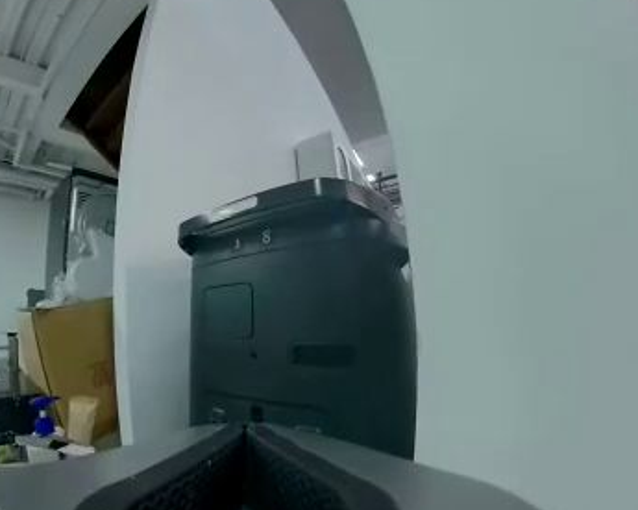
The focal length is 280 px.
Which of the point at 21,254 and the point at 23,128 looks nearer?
the point at 23,128

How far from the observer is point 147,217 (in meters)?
0.786

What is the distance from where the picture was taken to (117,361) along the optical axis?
66.0cm

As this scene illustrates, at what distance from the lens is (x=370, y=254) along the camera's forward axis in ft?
1.826

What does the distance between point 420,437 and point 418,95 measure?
0.194 m

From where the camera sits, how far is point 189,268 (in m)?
0.909

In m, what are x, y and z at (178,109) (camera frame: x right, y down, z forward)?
(-0.529, -0.605, 0.978)

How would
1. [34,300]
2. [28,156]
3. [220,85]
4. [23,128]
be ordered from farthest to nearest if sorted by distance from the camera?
1. [34,300]
2. [28,156]
3. [23,128]
4. [220,85]

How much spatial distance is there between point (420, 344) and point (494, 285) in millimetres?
48

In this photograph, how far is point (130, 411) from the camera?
607mm

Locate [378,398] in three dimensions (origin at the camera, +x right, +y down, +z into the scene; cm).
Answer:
(11.9, 25.8, 48.5)

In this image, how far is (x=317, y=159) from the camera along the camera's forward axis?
1.805 meters

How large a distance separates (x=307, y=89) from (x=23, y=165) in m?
2.870

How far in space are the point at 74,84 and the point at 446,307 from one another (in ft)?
7.847

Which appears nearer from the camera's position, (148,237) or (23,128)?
(148,237)

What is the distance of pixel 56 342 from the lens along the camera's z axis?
0.546 m

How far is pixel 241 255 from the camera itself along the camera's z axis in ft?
2.008

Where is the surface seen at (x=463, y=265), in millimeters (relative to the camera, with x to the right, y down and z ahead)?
(74, 4, 143)

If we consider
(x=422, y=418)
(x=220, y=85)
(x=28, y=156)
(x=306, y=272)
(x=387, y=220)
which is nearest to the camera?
(x=422, y=418)

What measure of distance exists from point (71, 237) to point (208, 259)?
4.079ft

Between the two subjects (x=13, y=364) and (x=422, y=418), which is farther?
(x=13, y=364)

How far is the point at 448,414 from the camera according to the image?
5.22 inches

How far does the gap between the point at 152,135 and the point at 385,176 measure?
210.05 inches
